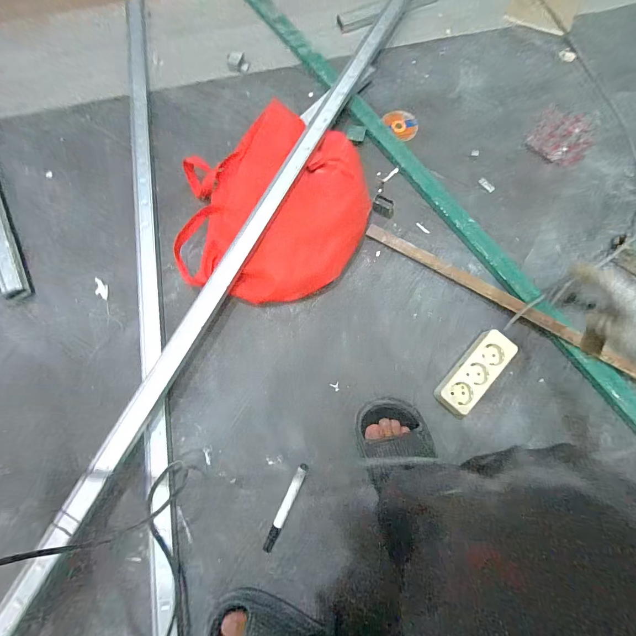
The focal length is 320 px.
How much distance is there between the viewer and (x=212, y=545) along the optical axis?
1.771ft

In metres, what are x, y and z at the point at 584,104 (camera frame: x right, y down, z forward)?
(0.595, -0.477, 0.715)

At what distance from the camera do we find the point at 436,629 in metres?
0.433

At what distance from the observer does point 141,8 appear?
2.651 ft

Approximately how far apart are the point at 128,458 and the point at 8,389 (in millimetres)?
309

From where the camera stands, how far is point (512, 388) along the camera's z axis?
586 millimetres

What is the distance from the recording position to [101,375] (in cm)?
60.5

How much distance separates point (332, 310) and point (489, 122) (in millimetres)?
562

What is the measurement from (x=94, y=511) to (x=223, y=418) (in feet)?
0.749

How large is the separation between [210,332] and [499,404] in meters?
0.550

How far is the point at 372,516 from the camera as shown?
51.8cm

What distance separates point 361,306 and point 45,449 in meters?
0.639

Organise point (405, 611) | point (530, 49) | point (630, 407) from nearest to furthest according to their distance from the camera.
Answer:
1. point (405, 611)
2. point (630, 407)
3. point (530, 49)

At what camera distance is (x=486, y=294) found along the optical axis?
0.610 meters

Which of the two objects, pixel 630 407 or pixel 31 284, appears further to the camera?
pixel 31 284

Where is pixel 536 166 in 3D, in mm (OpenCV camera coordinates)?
(471, -326, 691)

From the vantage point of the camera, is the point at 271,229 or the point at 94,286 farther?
the point at 94,286

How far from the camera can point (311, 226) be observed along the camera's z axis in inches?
22.54

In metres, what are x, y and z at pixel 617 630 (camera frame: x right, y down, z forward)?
(0.382, 0.399, 0.409)

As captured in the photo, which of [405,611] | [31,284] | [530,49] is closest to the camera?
[405,611]

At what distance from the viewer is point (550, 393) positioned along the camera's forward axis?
1.906 ft

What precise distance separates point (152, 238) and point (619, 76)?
44.14 inches

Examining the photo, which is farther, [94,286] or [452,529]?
[94,286]
